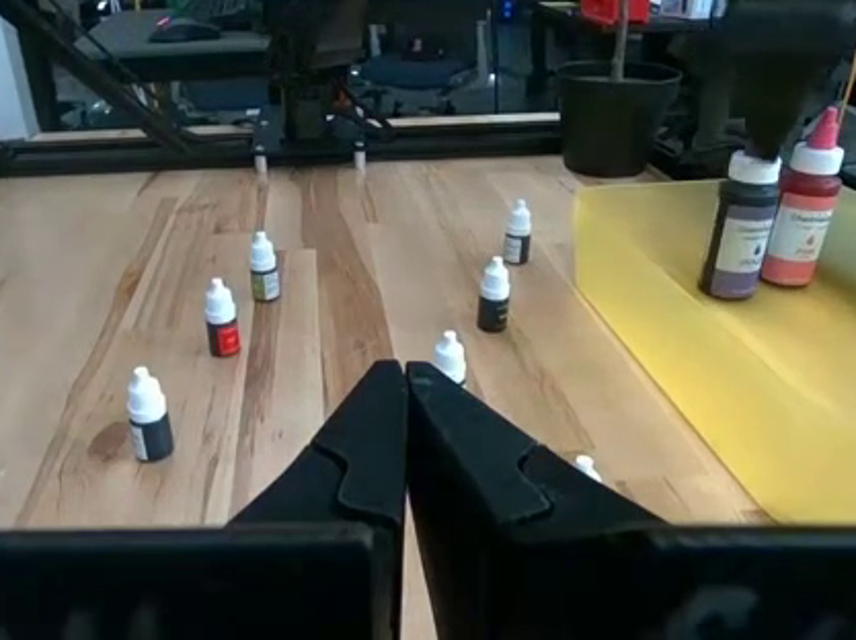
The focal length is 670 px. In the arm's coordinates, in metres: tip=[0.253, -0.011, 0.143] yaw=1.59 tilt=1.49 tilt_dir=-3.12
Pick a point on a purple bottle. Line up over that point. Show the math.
Purple bottle: at (748, 191)
Spot straight below the gripper: below the picture
Offset right in the picture ≈ 0.246 m
Offset up in the picture ≈ 0.310 m
Picture right, in the arm's axes = (cos(yaw), sin(yaw)) = (cos(1.59), sin(1.59)) = (-0.019, 1.000)
Picture up, in the arm's axes = (-sin(yaw), cos(yaw)) = (-1.000, -0.019)
Move = offset right × picture right + offset up × picture up = 0.246 × (-0.019, 1.000) + 0.310 × (-1.000, -0.019) = (-0.315, 0.240) m
Target = tip + move = (0.253, -0.011) + (-0.315, 0.240) = (-0.062, 0.229) m
Length of the move = √((-0.315)² + 0.240²) = 0.396 m
Lined up before the move (within 0.02 m)? 0.396 ≥ 0.02, so no
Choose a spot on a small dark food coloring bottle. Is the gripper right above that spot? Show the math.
Small dark food coloring bottle: at (150, 417)
Spot straight below the gripper: below the picture
Offset right in the picture ≈ -0.105 m
Offset up in the picture ≈ 0.169 m
Picture right, in the arm's axes = (cos(yaw), sin(yaw)) = (cos(1.59), sin(1.59)) = (-0.019, 1.000)
Picture up, in the arm's axes = (-sin(yaw), cos(yaw)) = (-1.000, -0.019)
Move = offset right × picture right + offset up × picture up = -0.105 × (-0.019, 1.000) + 0.169 × (-1.000, -0.019) = (-0.167, -0.108) m
Target = tip + move = (0.253, -0.011) + (-0.167, -0.108) = (0.086, -0.119) m
Length of the move = √((-0.167)² + (-0.108)²) = 0.199 m
Lined up (within 0.02 m)? 0.199 ≥ 0.02, so no
